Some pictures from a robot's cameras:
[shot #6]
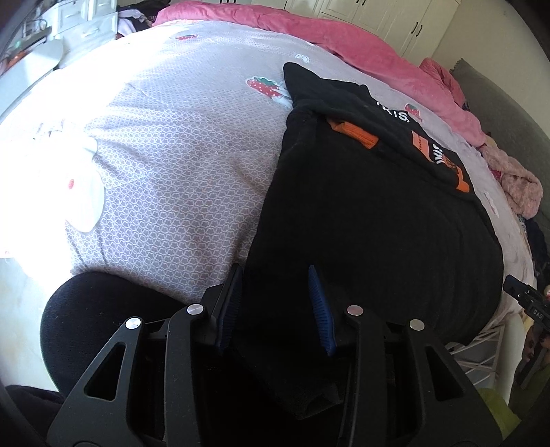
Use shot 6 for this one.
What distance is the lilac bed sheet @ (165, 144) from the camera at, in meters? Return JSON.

{"value_m": 0.136}

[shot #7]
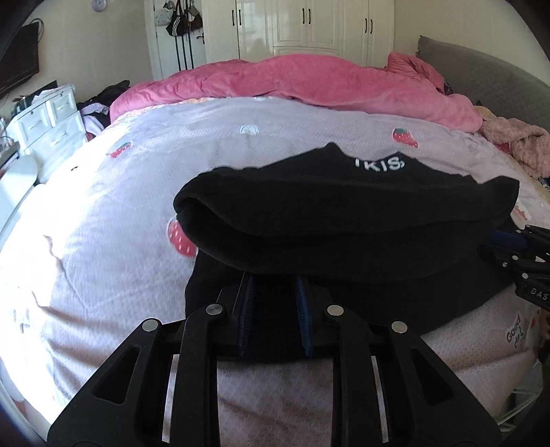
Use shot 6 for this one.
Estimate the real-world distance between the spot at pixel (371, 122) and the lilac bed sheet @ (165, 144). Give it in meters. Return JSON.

{"value_m": 0.212}

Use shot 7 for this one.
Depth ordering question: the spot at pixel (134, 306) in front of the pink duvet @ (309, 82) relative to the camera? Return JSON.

{"value": true}

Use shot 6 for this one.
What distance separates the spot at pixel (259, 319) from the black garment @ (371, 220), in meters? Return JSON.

{"value_m": 0.105}

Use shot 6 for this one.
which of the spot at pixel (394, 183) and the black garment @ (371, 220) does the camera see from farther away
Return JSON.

{"value": "spot at pixel (394, 183)"}

